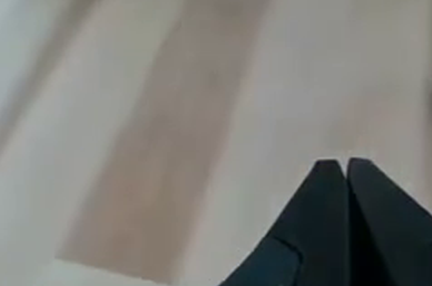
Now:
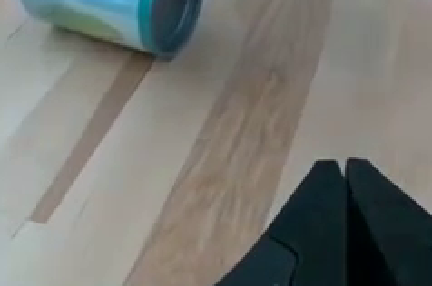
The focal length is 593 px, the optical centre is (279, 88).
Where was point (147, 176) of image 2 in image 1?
[92, 122]
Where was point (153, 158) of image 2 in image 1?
[97, 103]
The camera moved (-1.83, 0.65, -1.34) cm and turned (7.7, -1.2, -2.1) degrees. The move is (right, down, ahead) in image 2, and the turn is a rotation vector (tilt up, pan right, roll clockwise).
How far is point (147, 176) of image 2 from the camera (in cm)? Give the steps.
In image 1: (92, 122)
Lens distortion: small
With the camera's turn undone = (92, 122) rotated by (-7.7, 1.2, 2.1) degrees = (100, 196)
Parallax in x = 100 − 147 = -47 px
Pixels from centre = 100 − 279 = -179 px
Depth = (focal length × move right − pixels from centre × move ahead) / parallax = (593 × (-1.83) − (-179) × (-1.34)) / (-47) = (-1085.19 − 239.86) / (-47) = -1325.05 / (-47) = 28.2 cm
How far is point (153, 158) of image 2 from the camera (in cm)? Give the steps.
In image 1: (97, 103)
Lens distortion: small
With the camera's turn undone = (97, 103) rotated by (-7.7, 1.2, 2.1) degrees = (107, 177)
Parallax in x = 107 − 153 = -46 px
Pixels from centre = 107 − 279 = -172 px
Depth = (focal length × move right − pixels from centre × move ahead) / parallax = (593 × (-1.83) − (-172) × (-1.34)) / (-46) = (-1085.19 − 230.48) / (-46) = -1315.67 / (-46) = 28.6 cm
